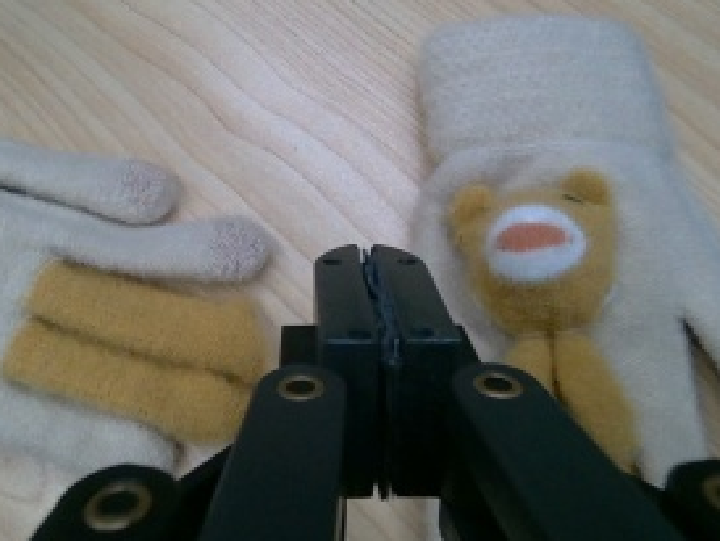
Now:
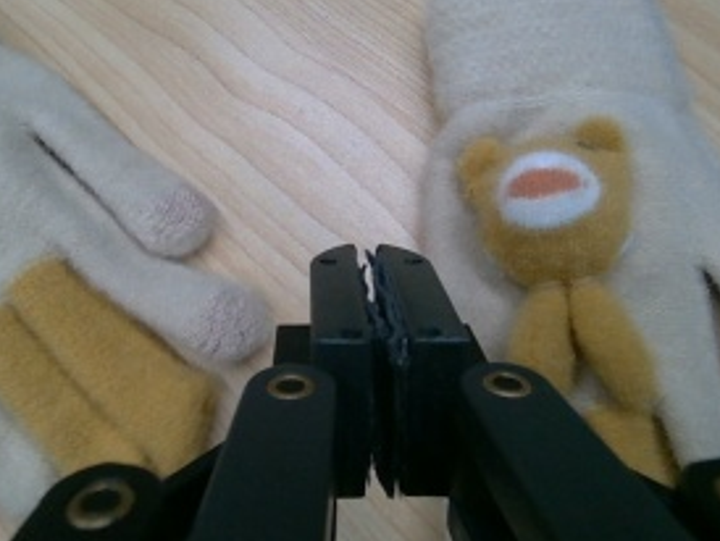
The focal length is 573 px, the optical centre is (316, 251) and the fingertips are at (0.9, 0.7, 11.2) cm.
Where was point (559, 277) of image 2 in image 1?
[543, 328]
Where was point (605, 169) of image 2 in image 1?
[591, 223]
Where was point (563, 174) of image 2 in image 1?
[550, 229]
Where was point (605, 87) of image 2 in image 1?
[593, 138]
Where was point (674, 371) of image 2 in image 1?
[653, 422]
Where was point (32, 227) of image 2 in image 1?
[21, 243]
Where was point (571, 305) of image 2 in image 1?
[555, 357]
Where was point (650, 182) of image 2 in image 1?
[634, 234]
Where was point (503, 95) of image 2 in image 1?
[494, 143]
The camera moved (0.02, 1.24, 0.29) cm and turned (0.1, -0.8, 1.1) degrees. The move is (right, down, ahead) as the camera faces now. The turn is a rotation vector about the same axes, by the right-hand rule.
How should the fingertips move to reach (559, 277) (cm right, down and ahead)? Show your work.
Match in image 1: (543, 328)
Lens distortion: small
Corrected for the turn = (543, 328) rotated by (-0.1, 0.8, -1.1) degrees = (554, 325)
Parallax in y = 325 - 277 = 48 px
Pixels from centre = 325 - 251 = 74 px
Depth = (focal length × move down - pixels from centre × move ahead) / parallax = (573 × 1.24 - 74 × 0.29) / 48 = (710.52 - 21.46) / 48 = 689.06 / 48 = 14.4 cm
Right of the camera = (x - centre x) × depth / focal length = (559 - 316) × 14.4 / 573 = 6.1 cm
Down from the camera = (y - centre y) × depth / focal length = (277 - 251) × 14.4 / 573 = 0.7 cm
Offset = (right, down, depth) - fingertips = (6.1, 0.7, 14.4) - (0.9, 0.7, 11.2) = (5.2, 0.0, 3.2) cm
Would the fingertips close on that exact spot? no
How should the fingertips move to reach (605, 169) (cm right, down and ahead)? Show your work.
Match in image 1: (591, 223)
Lens distortion: small
Corrected for the turn = (591, 223) rotated by (-0.1, 0.8, -1.1) degrees = (600, 218)
Parallax in y = 218 - 169 = 49 px
Pixels from centre = 218 - 251 = -33 px
Depth = (focal length × move down - pixels from centre × move ahead) / parallax = (573 × 1.24 - (-33) × 0.29) / 49 = (710.52 - (-9.57)) / 49 = 720.09 / 49 = 14.7 cm
Right of the camera = (x - centre x) × depth / focal length = (605 - 316) × 14.7 / 573 = 7.4 cm
Down from the camera = (y - centre y) × depth / focal length = (169 - 251) × 14.7 / 573 = -2.1 cm
Offset = (right, down, depth) - fingertips = (7.4, -2.1, 14.7) - (0.9, 0.7, 11.2) = (6.5, -2.8, 3.5) cm
Would the fingertips close on that exact spot? no
